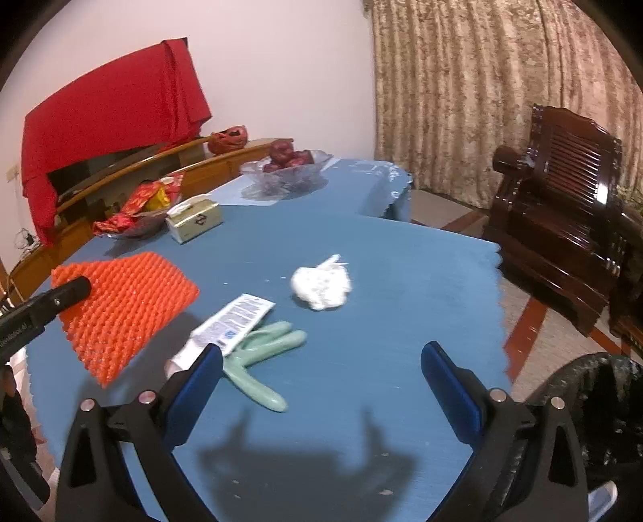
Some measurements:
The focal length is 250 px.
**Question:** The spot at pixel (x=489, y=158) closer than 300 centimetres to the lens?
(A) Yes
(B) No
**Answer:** A

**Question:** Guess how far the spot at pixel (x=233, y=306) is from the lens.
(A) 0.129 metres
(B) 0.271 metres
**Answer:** B

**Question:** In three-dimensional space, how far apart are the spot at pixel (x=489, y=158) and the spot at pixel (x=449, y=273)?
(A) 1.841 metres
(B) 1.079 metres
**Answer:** A

